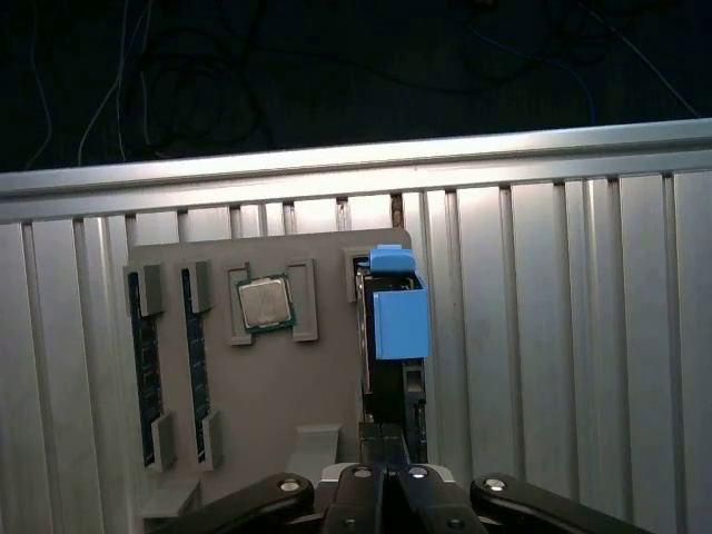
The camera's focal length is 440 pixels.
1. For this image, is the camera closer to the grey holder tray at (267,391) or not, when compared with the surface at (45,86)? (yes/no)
yes
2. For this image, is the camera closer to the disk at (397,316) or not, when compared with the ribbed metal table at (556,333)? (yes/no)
yes
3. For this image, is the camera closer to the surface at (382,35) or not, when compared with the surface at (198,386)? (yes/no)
no
